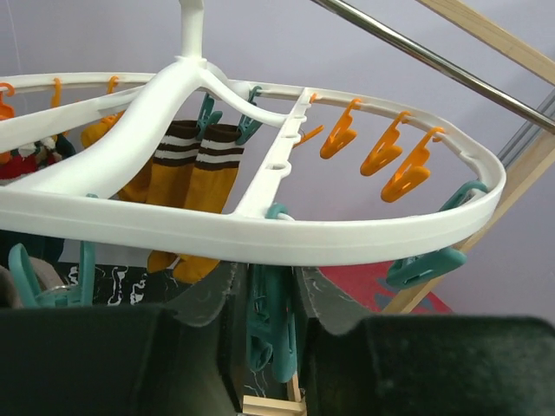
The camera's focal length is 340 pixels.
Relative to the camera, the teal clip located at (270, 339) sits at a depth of 134 millimeters.
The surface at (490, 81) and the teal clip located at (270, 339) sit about 758 millimeters from each other.
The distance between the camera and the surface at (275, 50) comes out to 514 millimeters.
